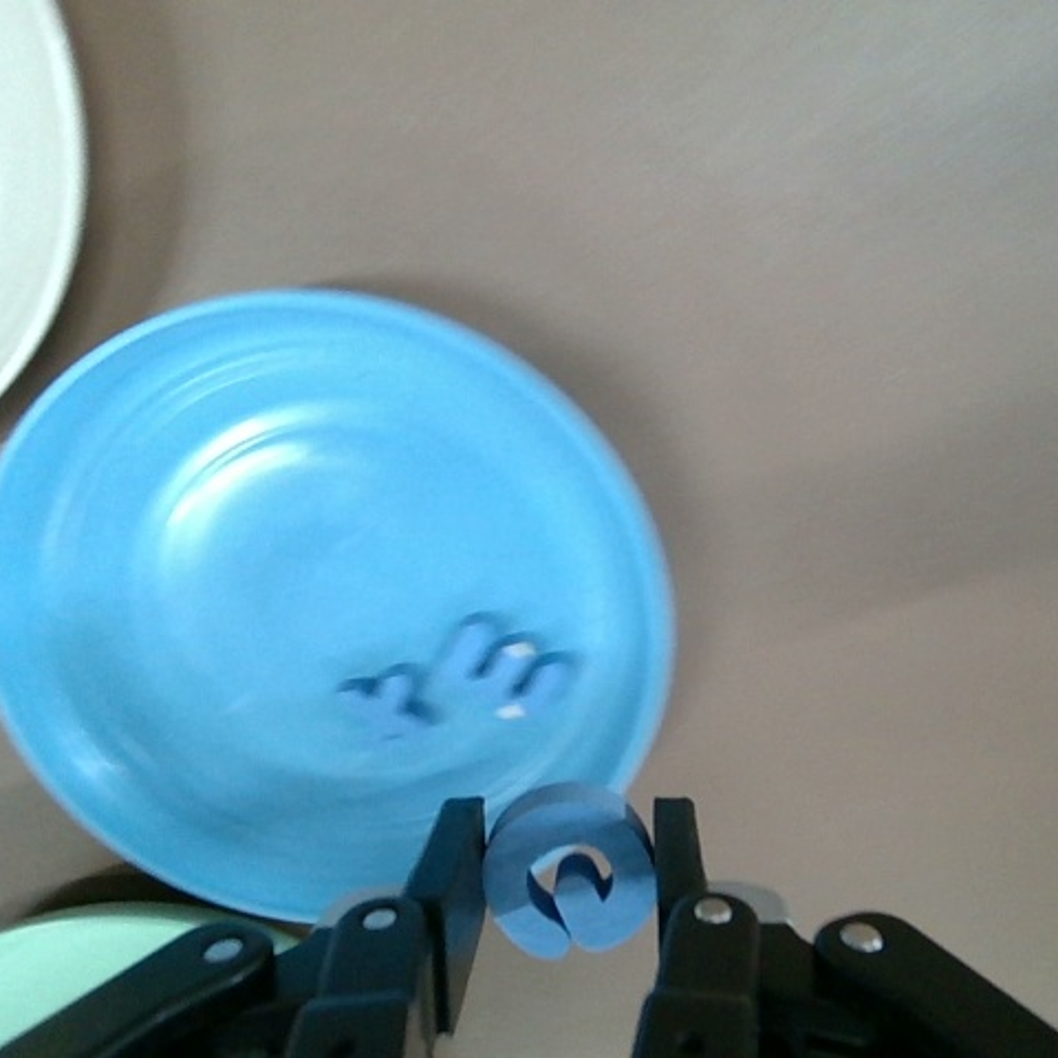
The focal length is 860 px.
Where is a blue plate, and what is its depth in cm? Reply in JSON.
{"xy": [320, 578], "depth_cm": 26.4}
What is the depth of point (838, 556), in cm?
27.4
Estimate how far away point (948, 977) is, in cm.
10.0
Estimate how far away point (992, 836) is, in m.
0.309
